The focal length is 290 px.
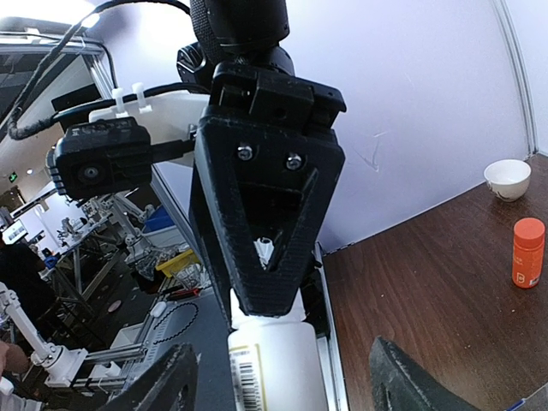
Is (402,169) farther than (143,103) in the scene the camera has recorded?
Yes

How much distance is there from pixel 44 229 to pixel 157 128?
3827mm

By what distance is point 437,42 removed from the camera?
0.56 metres

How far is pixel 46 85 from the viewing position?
259.9 cm

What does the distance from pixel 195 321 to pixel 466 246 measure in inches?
25.99

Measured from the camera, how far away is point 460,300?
0.41 meters

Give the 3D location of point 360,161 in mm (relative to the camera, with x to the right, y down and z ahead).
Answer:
(197, -101, 678)

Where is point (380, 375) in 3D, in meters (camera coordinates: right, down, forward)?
(0.033, 0.055, 0.078)

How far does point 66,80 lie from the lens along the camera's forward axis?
2.79m

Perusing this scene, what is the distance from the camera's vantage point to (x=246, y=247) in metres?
0.10

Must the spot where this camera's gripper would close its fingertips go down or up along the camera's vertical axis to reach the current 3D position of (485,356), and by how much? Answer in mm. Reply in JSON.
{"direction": "down", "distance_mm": 161}

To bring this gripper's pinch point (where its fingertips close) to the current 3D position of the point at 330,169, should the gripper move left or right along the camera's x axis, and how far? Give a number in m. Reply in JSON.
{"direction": "right", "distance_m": 0.021}

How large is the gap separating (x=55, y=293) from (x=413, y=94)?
2922 mm

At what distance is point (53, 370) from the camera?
58.7cm

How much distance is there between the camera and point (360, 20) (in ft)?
1.79

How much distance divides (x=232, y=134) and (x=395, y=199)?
0.68 metres

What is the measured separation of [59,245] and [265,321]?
3.93 m

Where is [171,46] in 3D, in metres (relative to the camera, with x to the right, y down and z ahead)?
(-0.243, -0.357, 0.568)

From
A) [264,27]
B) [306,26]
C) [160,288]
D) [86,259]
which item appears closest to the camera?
[264,27]

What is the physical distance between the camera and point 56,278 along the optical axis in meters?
2.59

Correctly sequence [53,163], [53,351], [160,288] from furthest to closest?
[160,288] > [53,351] > [53,163]

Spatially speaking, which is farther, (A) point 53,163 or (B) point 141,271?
(B) point 141,271

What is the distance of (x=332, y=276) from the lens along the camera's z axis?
0.63 m

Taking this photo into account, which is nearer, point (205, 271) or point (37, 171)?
point (205, 271)

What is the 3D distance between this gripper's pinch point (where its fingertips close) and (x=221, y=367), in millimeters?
519

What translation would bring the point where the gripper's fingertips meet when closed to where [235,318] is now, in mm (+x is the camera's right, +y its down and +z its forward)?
(-17, -13, 7)
